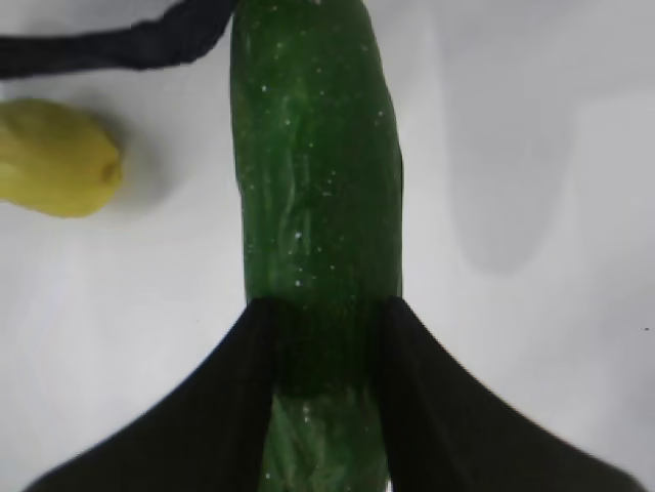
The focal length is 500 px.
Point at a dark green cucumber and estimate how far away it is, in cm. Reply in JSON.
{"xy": [312, 154], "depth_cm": 11.0}
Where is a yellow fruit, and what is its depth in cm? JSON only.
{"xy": [51, 158], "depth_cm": 22.1}
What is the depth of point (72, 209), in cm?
23.4
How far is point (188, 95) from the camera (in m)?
0.249
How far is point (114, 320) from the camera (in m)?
0.282
